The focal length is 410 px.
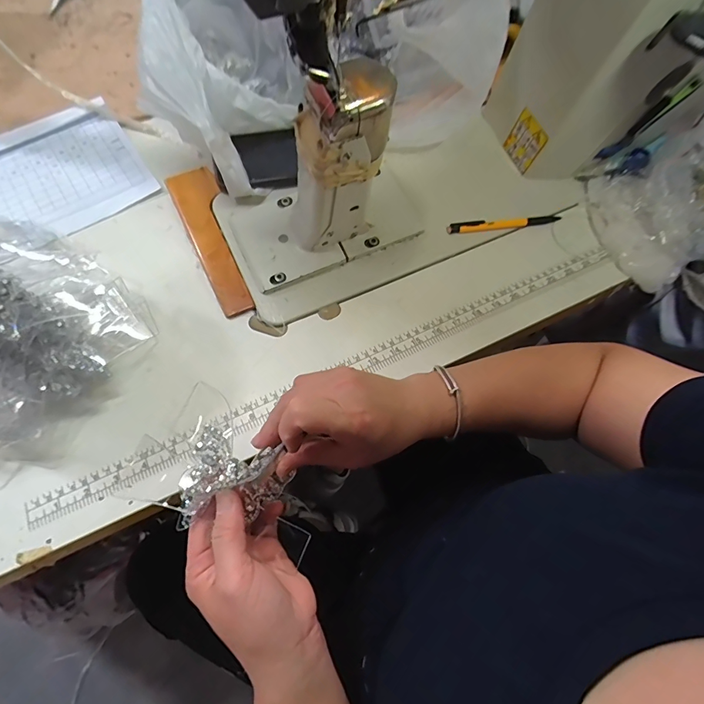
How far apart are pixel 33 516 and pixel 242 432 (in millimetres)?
184

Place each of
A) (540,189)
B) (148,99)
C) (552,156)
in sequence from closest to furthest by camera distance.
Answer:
(148,99) < (540,189) < (552,156)

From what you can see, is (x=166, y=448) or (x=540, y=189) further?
(x=540, y=189)

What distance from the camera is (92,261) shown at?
44.3 cm

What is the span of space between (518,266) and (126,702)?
116.9cm

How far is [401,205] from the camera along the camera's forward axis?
1.559 feet

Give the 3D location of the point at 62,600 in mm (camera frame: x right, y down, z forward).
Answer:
(-532, 458, 747)

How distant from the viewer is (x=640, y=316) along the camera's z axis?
0.56m

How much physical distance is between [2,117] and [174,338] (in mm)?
431

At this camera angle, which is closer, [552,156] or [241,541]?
[241,541]

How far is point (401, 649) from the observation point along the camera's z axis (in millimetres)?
285

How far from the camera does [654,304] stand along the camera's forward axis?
52.8 cm

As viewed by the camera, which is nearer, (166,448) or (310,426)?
(310,426)

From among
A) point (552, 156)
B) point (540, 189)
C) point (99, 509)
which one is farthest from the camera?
point (552, 156)

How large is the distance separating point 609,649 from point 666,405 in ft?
0.55

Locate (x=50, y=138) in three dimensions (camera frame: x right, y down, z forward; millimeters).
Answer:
(-388, -275, 523)

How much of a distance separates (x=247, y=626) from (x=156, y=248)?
39.8 cm

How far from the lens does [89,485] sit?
0.36 meters

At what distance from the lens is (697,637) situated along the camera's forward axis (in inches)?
6.94

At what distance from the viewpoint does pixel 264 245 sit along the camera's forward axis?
17.58 inches

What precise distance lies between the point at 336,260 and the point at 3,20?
71.3 centimetres

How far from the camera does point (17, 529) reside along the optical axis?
1.119 ft

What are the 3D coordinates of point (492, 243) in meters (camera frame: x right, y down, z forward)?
(0.165, -0.127, 0.477)
